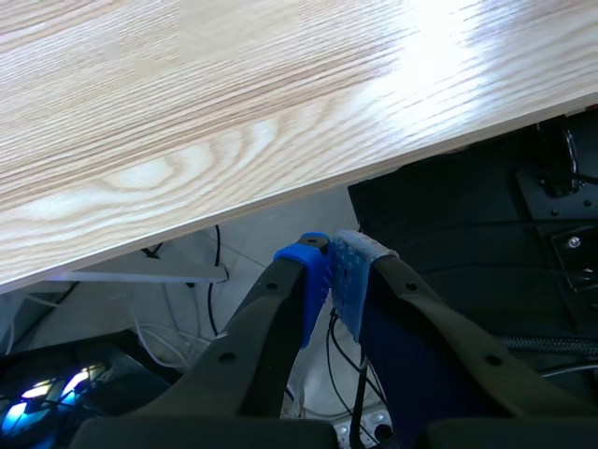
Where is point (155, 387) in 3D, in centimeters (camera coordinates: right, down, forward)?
(-29.1, 31.0, 72.5)

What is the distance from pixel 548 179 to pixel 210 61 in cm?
33.0

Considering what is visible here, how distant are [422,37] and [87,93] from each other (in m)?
0.17

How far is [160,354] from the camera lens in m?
0.82

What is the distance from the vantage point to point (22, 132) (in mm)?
189

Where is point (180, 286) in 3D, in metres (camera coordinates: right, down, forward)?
(-0.277, 0.125, 0.837)

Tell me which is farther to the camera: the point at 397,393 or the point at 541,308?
the point at 541,308

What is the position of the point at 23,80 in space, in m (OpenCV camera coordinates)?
(-0.147, -0.080, 0.193)

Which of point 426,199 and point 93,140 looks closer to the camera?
point 93,140

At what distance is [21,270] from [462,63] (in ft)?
0.74

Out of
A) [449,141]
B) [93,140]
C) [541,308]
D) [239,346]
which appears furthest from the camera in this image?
[541,308]

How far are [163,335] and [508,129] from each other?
0.83m

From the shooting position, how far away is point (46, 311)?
87.0 cm

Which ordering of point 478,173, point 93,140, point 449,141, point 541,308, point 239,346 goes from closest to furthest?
point 239,346 < point 449,141 < point 93,140 < point 541,308 < point 478,173

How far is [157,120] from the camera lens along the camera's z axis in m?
0.18

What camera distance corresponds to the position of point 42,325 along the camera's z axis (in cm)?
86.7

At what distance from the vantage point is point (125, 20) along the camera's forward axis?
0.615 ft

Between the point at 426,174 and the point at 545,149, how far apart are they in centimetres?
11.1

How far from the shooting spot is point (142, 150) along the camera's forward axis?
17.6cm

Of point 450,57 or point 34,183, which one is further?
point 34,183

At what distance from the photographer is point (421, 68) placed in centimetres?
16.0

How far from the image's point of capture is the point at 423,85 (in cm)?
15.9
